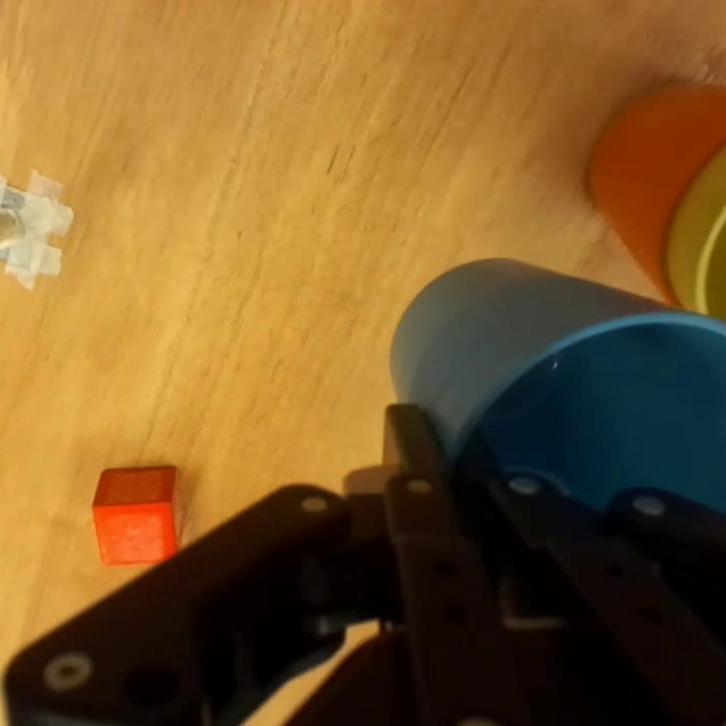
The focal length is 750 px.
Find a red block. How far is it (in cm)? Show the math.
Position in the image: (134, 515)
Opposite edges: (134, 468), (134, 563)
Size in the image = 563 − 468 = 95 px
True size ≈ 4.5 cm
Distance from the camera = focal length × true size ÷ size in the image = 750 × 4.5 ÷ 95 = 35.5 cm
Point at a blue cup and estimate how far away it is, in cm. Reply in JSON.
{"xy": [613, 392], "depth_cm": 19.8}
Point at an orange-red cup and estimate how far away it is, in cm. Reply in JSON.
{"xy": [667, 133], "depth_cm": 24.2}
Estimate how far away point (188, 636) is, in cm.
9.2
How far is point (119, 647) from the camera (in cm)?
8.9
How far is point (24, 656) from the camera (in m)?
0.088
